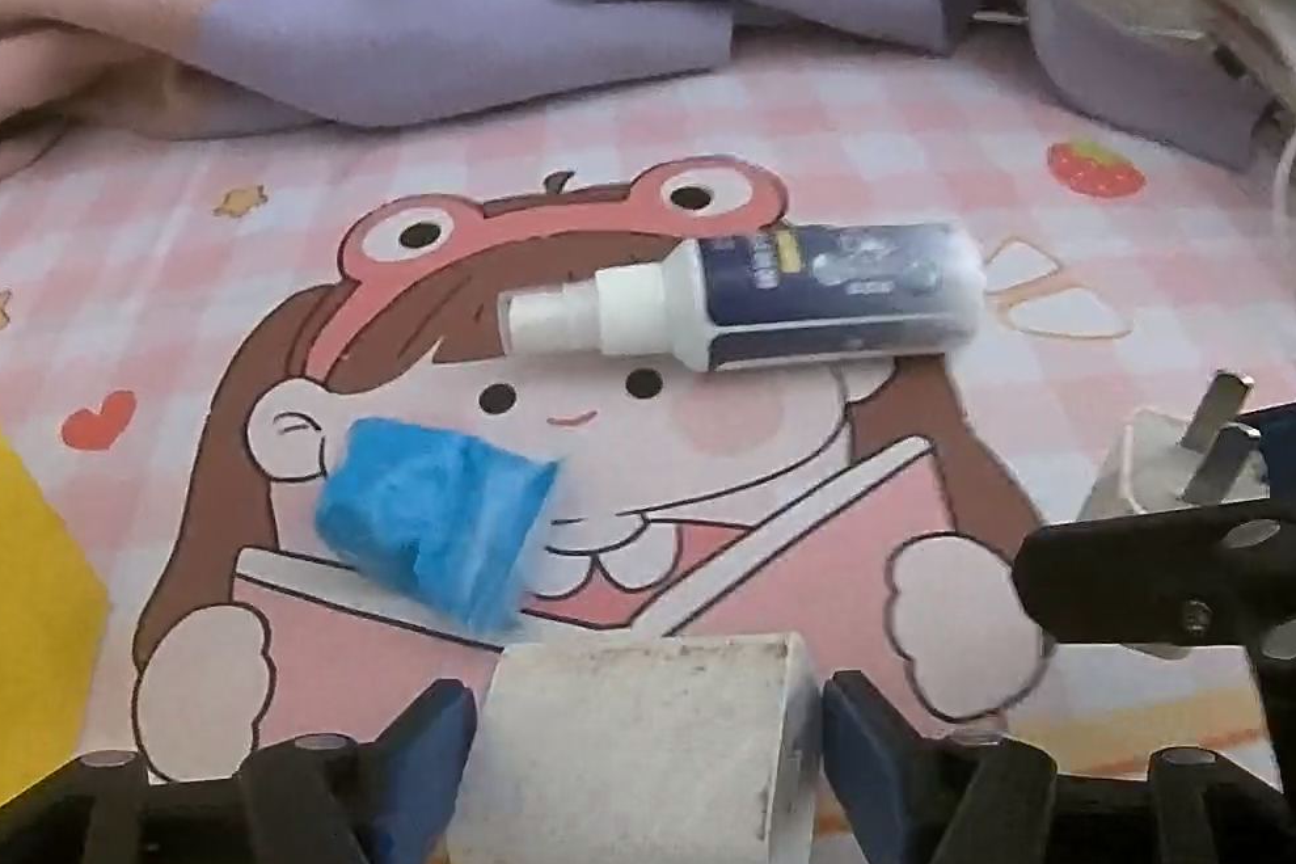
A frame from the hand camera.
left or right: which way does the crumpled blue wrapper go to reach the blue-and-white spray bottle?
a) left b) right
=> b
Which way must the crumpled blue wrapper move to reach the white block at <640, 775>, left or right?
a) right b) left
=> a
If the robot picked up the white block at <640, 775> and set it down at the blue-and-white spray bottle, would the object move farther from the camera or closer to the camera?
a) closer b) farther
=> b
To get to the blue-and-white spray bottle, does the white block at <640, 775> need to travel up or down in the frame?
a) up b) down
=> a
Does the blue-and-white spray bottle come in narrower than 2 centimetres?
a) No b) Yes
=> a
